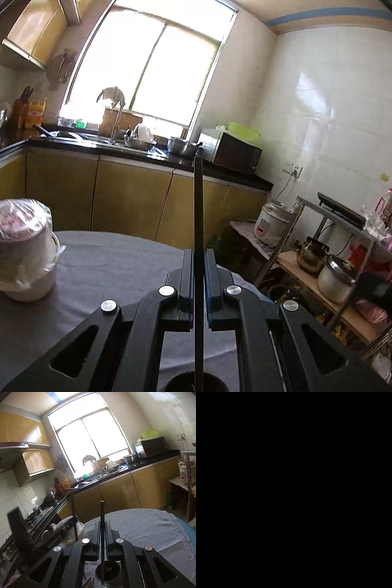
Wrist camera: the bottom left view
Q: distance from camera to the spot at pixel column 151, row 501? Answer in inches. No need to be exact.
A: The spot at pixel column 151, row 501 sits 44 in from the camera.
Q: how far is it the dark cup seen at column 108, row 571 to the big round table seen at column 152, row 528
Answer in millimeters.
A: distance from the dark cup seen at column 108, row 571 to the big round table seen at column 152, row 528 is roughly 294 mm
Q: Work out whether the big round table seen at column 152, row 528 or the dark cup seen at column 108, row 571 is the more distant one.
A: Of the two, the big round table seen at column 152, row 528 and the dark cup seen at column 108, row 571, the farther is the big round table.
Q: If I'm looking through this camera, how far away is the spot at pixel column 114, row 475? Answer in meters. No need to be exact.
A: The spot at pixel column 114, row 475 sits 1.06 m from the camera.
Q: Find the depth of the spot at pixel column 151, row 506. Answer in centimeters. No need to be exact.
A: The spot at pixel column 151, row 506 appears at a camera distance of 114 cm.
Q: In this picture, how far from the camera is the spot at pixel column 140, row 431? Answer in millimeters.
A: The spot at pixel column 140, row 431 is at a depth of 1314 mm.
